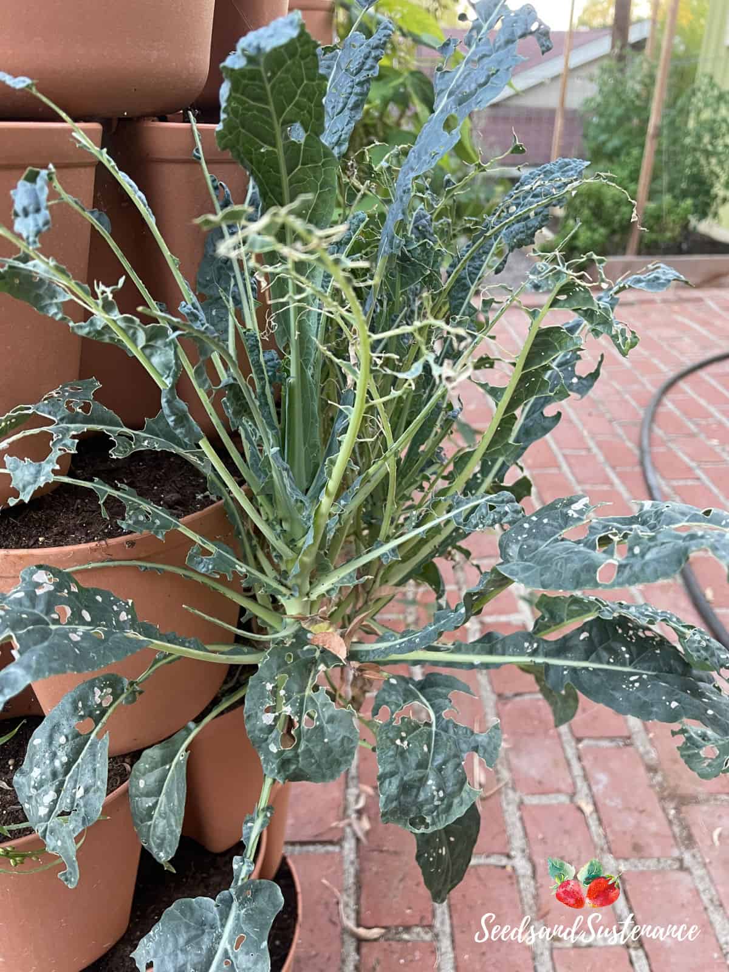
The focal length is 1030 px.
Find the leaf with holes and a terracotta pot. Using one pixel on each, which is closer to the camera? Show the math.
Leaf with holes: at (279, 118), depth ≈ 66.1 cm
Terracotta pot: at (183, 238), depth ≈ 86.3 cm
Compare the depths: 66.1 < 86.3
Answer: leaf with holes
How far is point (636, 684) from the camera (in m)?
0.765
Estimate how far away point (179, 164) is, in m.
0.827
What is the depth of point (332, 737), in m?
0.725
